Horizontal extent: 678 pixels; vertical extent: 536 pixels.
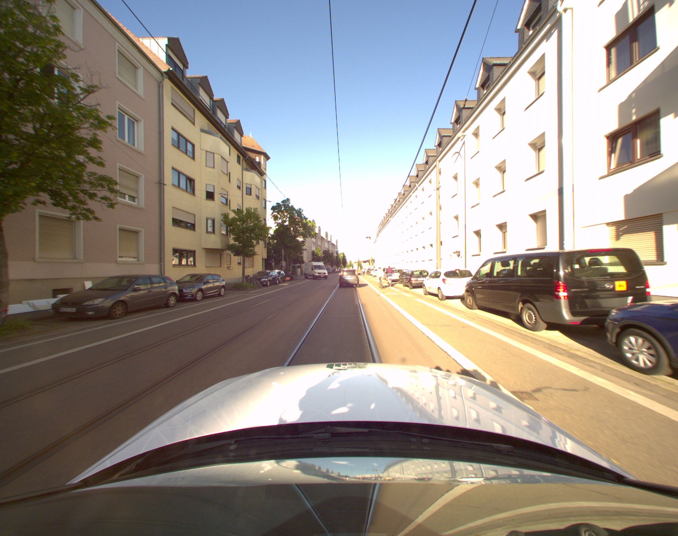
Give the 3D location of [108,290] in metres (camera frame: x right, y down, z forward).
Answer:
(-8.29, 0.85, 8.95)

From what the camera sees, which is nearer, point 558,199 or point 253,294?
point 558,199

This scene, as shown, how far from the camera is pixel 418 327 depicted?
665cm

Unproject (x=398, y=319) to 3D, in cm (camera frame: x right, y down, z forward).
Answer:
(165, 156, 762)

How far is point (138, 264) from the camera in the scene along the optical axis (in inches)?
563

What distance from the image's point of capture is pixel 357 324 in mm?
6942

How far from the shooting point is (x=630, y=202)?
286 inches

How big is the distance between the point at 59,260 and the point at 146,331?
25.4 feet

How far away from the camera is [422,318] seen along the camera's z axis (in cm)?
782

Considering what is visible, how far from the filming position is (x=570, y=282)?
17.1 feet

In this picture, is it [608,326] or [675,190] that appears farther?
[675,190]

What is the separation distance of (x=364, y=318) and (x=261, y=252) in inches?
1152

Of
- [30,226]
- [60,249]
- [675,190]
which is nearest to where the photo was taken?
[675,190]

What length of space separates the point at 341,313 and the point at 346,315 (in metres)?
0.40

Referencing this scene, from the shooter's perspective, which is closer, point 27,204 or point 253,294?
point 27,204

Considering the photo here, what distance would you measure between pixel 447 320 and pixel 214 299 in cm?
1282

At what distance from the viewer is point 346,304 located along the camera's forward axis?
1077 cm

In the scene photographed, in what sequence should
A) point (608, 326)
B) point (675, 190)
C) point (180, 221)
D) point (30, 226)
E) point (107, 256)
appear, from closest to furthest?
point (608, 326)
point (675, 190)
point (30, 226)
point (107, 256)
point (180, 221)

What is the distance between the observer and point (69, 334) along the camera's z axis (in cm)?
670

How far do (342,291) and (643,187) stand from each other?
13.2 metres

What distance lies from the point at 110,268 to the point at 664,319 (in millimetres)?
18415

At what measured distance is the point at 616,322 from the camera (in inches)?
159

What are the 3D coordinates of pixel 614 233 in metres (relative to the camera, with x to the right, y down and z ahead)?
(8.34, -1.00, 7.83)
